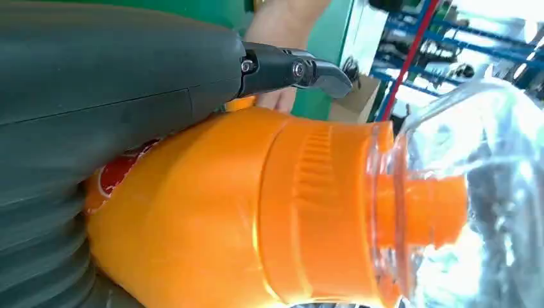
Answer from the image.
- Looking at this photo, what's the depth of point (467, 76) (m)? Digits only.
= 2.67
